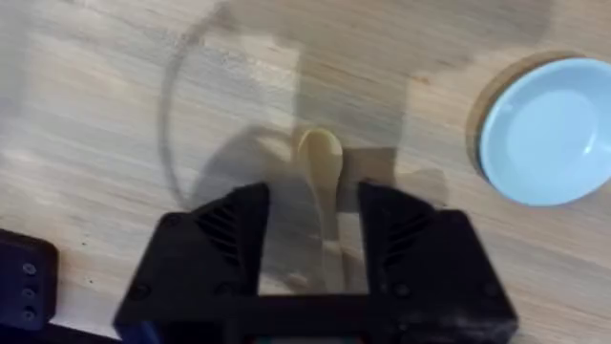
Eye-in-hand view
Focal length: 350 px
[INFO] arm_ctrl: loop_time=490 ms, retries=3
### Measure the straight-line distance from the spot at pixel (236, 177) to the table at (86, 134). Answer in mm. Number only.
87

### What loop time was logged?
490 ms

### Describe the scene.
A black two-finger gripper is over a pale wood-grain surface, with a light wooden spoon between its fingers. A round light-blue dish sits at the right, and part of a dark object shows at the left edge. Shadows fall across the surface.

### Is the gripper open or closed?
It is open.

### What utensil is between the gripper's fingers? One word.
Spoon

